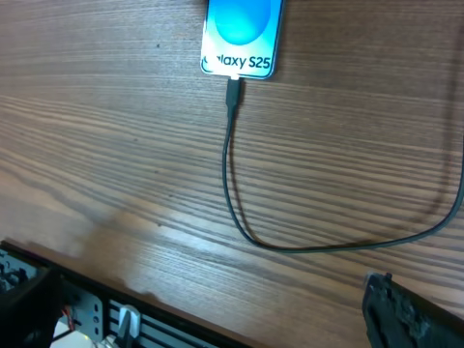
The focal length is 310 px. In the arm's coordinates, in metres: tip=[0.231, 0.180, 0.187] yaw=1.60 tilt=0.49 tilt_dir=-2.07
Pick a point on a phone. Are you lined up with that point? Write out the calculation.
Phone: pixel (243, 20)
Going straight down, the gripper lands at: (310, 174)
Offset right in the image ≈ -0.060 m
Offset up in the image ≈ 0.129 m
Image right, in the arm's axes = (cos(yaw), sin(yaw)) = (cos(1.60), sin(1.60)) = (-0.029, 1.000)
Image up, in the arm's axes = (-sin(yaw), cos(yaw)) = (-1.000, -0.029)
Move = offset right × image right + offset up × image up = -0.060 × (-0.029, 1.000) + 0.129 × (-1.000, -0.029) = (-0.127, -0.064) m
Goal = tip + move = (0.231, 0.180) + (-0.127, -0.064) = (0.104, 0.116) m
Distance to move = √((-0.127)² + (-0.064)²) = 0.142 m
Lined up (within 0.02 m)? 0.142 ≥ 0.02, so no
